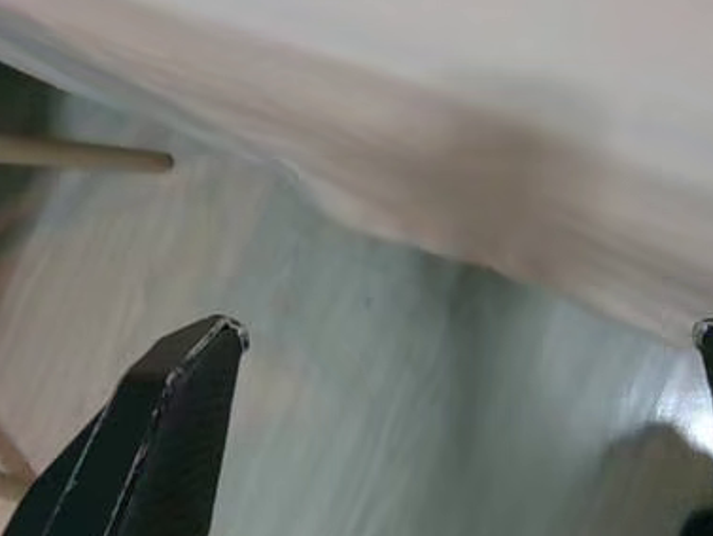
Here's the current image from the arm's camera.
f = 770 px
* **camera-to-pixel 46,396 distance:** 803 millimeters
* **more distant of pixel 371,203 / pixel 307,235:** pixel 307,235
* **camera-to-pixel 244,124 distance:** 321 millimeters
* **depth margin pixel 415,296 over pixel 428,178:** 397 millimeters
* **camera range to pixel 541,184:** 240 millimeters
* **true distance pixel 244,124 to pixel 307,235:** 393 millimeters
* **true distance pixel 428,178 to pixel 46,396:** 646 millimeters
